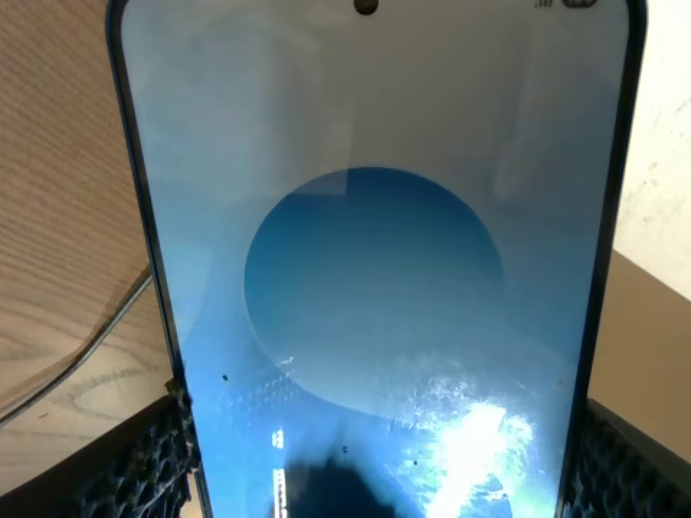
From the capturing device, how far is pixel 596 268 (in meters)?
0.07

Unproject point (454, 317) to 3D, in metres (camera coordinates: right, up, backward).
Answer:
(0.018, -0.010, -0.076)

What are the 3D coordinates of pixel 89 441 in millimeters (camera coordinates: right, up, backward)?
(-198, -142, -377)

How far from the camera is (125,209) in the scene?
0.26 meters

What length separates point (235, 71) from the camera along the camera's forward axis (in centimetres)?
6.9

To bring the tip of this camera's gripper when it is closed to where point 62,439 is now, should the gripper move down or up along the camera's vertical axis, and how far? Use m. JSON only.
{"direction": "down", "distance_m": 0.098}

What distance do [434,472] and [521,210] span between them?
52 mm

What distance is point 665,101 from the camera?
47.3cm

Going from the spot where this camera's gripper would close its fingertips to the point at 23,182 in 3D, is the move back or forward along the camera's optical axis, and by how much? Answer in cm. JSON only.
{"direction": "forward", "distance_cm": 11.9}

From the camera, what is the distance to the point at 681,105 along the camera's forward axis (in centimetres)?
46.0

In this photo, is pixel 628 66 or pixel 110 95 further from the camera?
pixel 110 95

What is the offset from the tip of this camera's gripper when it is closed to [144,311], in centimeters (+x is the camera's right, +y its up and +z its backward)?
(-13.9, -0.1, -22.5)

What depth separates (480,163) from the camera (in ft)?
0.22

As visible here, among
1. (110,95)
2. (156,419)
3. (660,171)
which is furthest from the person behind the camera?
(660,171)

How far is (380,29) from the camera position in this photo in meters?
0.06

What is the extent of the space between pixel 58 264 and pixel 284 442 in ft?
0.71

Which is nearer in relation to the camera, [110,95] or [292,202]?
[292,202]

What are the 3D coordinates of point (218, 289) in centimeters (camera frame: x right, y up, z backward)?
(-2.1, -0.5, -8.1)

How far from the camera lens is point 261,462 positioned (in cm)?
9.1

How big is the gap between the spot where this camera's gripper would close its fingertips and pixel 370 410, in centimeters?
1.3

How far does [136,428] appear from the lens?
80mm

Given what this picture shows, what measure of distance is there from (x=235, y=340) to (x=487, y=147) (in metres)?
0.05

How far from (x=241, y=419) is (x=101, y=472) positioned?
26 millimetres

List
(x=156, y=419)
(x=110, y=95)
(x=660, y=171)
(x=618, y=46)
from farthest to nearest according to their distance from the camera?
(x=660, y=171)
(x=110, y=95)
(x=156, y=419)
(x=618, y=46)

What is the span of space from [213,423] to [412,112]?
0.07 m

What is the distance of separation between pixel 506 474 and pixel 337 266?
50 mm

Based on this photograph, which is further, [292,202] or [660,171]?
[660,171]
